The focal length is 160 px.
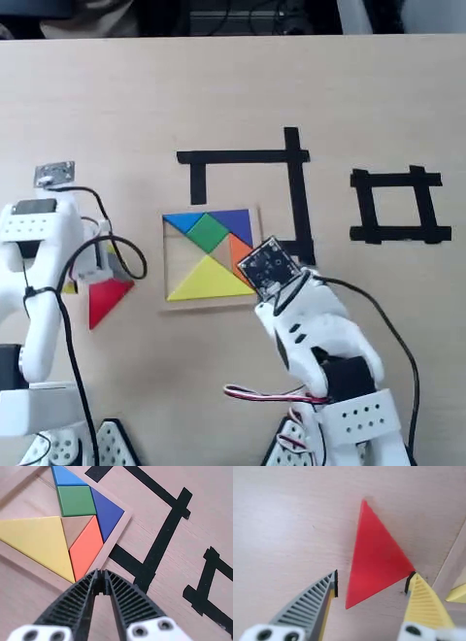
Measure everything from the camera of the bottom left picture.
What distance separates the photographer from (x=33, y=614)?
0.140 m

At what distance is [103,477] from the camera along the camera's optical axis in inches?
8.30

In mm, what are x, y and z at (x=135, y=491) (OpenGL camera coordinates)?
(28, 81, -223)

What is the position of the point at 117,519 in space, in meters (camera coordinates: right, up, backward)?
(0.003, 0.036, -0.190)

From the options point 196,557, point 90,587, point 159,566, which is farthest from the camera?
point 196,557

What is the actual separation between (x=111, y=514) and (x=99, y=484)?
46 millimetres

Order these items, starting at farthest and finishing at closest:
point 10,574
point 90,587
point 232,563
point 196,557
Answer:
point 232,563 > point 196,557 > point 10,574 > point 90,587

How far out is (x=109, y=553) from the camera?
0.570 ft

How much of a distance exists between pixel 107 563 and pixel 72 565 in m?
0.039

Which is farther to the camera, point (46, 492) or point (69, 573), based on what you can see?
point (46, 492)

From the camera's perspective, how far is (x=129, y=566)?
186 millimetres

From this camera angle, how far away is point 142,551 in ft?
0.651

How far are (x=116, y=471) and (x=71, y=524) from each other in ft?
0.349

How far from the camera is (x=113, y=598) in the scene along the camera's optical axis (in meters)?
0.101

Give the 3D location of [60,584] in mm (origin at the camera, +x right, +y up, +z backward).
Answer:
(-48, -30, -149)

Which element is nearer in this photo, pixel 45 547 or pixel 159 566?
pixel 45 547

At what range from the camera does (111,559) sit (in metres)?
0.181

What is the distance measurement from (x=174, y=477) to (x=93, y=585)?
23.0 centimetres

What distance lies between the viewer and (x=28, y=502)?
165 millimetres

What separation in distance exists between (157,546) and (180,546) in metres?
0.037

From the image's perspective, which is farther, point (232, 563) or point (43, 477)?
point (232, 563)

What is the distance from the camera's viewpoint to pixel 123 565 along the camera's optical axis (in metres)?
0.184

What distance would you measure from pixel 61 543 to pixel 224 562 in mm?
230
